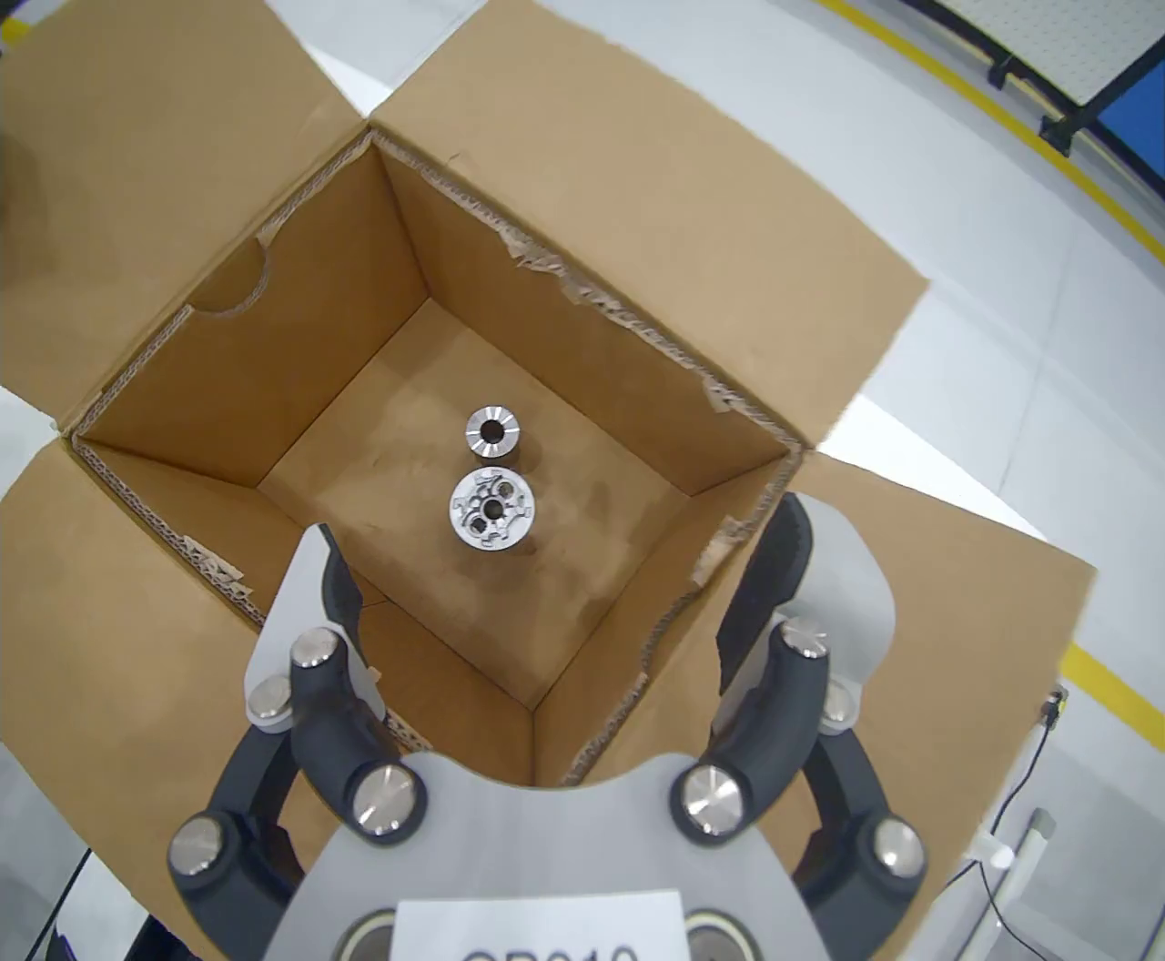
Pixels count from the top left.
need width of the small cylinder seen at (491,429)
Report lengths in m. roughly 0.039 meters
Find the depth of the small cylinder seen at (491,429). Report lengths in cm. roughly 32.4 centimeters
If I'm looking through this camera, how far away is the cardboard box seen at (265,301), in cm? roughly 25.0 centimeters
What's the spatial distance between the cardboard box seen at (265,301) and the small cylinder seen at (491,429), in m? roughly 0.158 meters
